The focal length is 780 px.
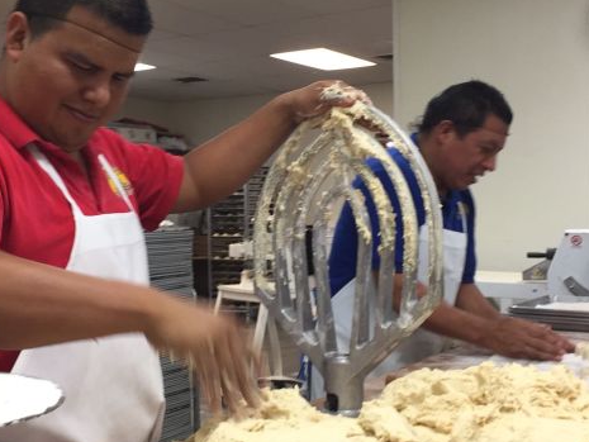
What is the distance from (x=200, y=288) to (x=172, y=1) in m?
4.02

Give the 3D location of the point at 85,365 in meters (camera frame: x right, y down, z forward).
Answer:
(-0.33, 0.23, 1.21)

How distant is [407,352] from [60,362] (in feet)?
5.08

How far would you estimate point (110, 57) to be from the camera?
1.16m

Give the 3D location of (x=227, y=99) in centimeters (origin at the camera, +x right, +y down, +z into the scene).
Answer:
(-91, -164, 1044)

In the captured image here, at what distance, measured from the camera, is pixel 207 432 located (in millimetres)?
1068

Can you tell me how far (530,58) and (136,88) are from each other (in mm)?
5691

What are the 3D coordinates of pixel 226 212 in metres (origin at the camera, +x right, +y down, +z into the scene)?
(-0.75, -0.10, 8.54)

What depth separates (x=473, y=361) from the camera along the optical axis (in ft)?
6.95

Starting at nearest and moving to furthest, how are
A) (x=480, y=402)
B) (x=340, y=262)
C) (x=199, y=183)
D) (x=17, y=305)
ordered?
1. (x=17, y=305)
2. (x=480, y=402)
3. (x=199, y=183)
4. (x=340, y=262)

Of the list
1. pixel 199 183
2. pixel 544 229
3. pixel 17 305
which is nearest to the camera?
pixel 17 305

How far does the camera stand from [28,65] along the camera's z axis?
46.3 inches

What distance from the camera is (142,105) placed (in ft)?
34.3

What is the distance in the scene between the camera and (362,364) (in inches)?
52.3

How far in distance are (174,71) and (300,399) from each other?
306 inches

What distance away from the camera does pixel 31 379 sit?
782mm

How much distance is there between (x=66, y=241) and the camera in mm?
1220

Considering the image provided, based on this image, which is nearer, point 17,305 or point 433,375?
point 17,305

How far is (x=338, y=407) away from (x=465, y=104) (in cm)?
125

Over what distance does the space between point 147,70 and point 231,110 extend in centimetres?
215

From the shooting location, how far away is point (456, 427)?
119cm

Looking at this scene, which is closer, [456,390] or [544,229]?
[456,390]

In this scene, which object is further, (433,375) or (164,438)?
(164,438)
